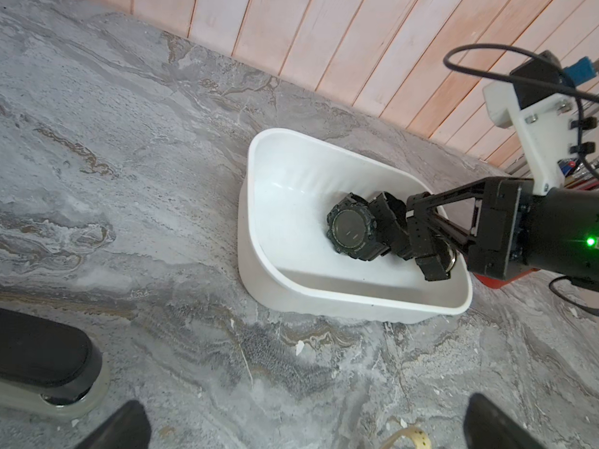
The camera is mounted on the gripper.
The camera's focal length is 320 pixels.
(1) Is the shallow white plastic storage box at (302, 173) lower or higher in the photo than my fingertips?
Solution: higher
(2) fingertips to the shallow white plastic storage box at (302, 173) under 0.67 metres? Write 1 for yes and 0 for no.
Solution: 1
